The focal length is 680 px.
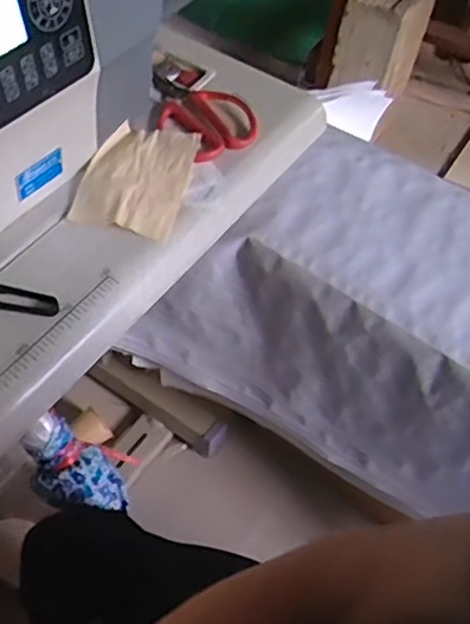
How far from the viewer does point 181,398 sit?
1.271 metres

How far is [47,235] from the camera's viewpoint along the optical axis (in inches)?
24.29

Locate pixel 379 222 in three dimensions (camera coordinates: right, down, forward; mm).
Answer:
(194, -120, 928)

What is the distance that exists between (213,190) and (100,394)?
0.793 meters

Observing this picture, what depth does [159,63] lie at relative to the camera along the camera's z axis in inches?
31.39

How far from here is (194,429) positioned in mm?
1273

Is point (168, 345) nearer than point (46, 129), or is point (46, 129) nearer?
point (46, 129)

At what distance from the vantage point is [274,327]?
972mm

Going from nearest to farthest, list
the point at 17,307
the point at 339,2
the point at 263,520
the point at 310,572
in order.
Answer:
the point at 310,572
the point at 17,307
the point at 263,520
the point at 339,2

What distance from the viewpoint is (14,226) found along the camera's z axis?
63.5cm

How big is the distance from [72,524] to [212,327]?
0.417m

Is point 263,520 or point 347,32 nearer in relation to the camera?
point 263,520

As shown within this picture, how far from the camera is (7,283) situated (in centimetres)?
57.6

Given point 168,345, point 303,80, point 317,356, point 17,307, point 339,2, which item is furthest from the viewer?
point 303,80

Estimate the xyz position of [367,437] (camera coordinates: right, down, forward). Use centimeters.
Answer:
(18.9, 18.1, 97.9)

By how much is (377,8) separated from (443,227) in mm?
874

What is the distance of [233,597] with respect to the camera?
38.1 cm

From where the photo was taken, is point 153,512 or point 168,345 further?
point 153,512

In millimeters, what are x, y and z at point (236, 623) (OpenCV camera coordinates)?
(1, 174, 375)

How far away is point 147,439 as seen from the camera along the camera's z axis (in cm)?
132.5

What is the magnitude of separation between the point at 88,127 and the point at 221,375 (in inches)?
20.52

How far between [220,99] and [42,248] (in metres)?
0.268

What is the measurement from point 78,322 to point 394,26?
1.305 meters
